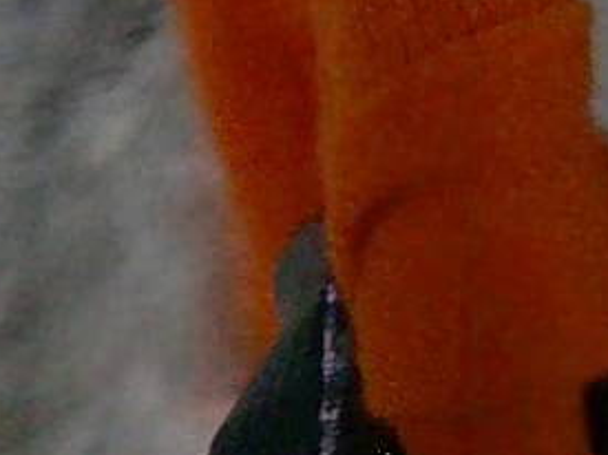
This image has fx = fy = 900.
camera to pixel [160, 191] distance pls around 0.89 metres
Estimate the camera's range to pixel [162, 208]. around 0.89 metres
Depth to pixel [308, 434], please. around 0.06 metres
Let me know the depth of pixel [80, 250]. around 0.89 metres
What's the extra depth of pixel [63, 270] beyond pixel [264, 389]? around 0.81 metres
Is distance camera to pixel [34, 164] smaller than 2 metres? yes
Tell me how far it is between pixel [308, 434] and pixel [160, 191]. around 0.84 metres
